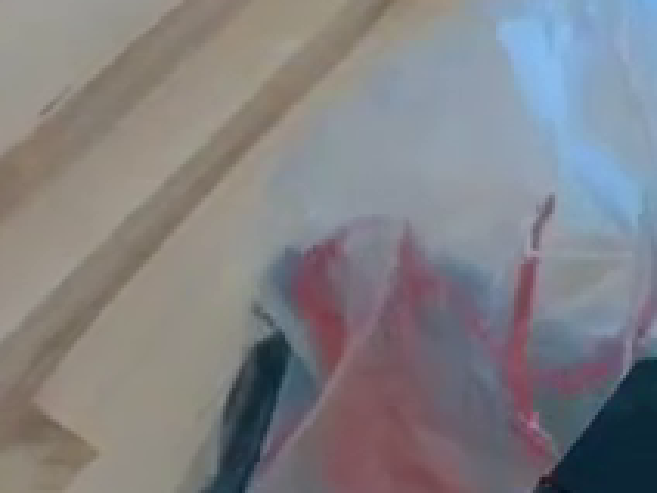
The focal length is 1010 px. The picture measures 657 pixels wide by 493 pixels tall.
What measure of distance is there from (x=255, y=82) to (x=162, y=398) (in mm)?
113

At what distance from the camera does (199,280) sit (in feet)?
1.058

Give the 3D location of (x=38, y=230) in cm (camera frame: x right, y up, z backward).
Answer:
(-8.4, 0.5, -33.0)

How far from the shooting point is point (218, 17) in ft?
1.207

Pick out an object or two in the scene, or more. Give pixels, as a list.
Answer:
- clear bag (466,258)

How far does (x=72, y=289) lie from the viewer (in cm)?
32.2

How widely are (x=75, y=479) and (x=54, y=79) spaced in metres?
0.133

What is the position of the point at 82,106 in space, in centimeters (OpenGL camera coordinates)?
(-7.6, 4.5, -35.0)

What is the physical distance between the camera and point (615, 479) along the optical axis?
0.072m

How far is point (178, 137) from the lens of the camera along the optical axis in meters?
0.345

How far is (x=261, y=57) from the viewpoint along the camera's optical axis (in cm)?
36.1

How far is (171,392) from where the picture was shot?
0.307 metres

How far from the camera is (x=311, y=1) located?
371mm
